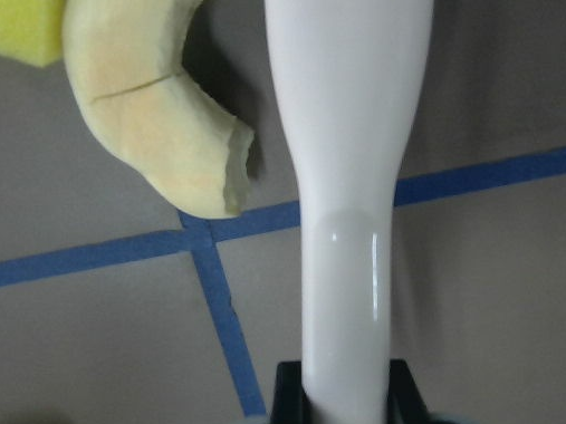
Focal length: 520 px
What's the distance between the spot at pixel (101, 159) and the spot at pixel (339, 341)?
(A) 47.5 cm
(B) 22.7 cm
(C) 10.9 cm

(C)

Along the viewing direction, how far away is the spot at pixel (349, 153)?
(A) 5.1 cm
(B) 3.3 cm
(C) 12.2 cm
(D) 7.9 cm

(C)

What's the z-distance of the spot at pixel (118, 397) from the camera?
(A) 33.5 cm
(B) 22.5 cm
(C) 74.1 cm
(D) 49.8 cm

(B)

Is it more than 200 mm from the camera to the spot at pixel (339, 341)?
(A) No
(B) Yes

(A)

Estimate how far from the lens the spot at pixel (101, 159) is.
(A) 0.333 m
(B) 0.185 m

(B)

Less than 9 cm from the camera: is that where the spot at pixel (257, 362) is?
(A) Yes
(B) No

(B)

